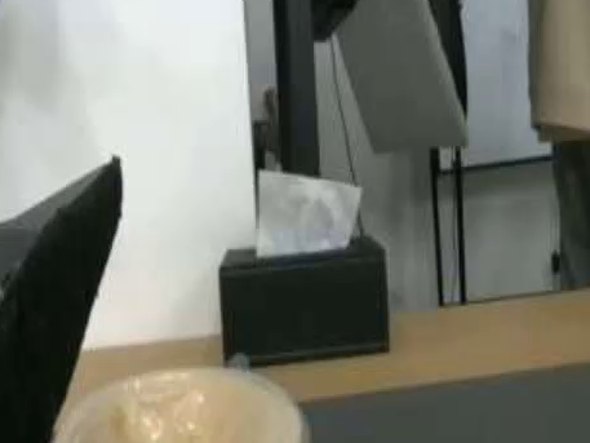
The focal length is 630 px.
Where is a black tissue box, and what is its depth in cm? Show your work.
Position in the image: (311, 305)
Opposite edges: (220, 310), (386, 293)
Size in pixels = sqrt((386 - 220)^2 + (310 - 293)^2) = 167 px
True size: about 19.5 cm
Distance = focal length * true size / size in pixels = 630 * 19.5 / 167 = 73.6 cm
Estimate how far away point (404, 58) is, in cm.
198.0
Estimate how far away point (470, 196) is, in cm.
301.8
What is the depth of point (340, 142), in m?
2.990
